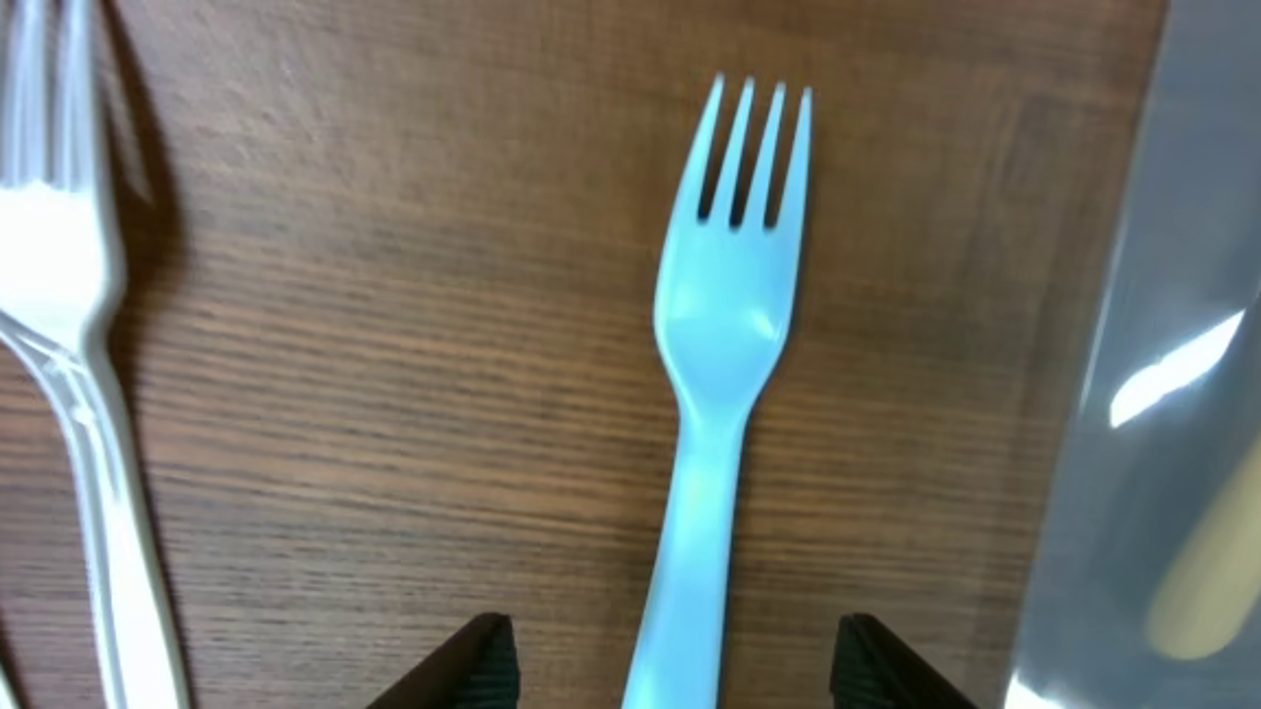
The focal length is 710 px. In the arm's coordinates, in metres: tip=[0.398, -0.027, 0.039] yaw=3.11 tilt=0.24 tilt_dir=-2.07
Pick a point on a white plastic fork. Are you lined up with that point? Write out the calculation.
White plastic fork: at (727, 283)
Spot straight below the gripper: (651, 501)
Error right in the picture ~ 0.013 m
Error up in the picture ~ 0.044 m
Picture right, in the arm's axes = (cos(yaw), sin(yaw)) = (cos(3.11), sin(3.11)) = (-1.000, 0.032)
Picture up, in the arm's axes = (-sin(yaw), cos(yaw)) = (-0.032, -1.000)
Move = error right * picture right + error up * picture up = 0.013 * (-1.000, 0.032) + 0.044 * (-0.032, -1.000) = (-0.014, -0.044) m
New position = tip + move = (0.398, -0.027) + (-0.014, -0.044) = (0.384, -0.071) m
Length of the move = sqrt((-0.014)**2 + (-0.044)**2) = 0.046 m
Lined up (within 0.02 m)? 0.046 >= 0.02, so no
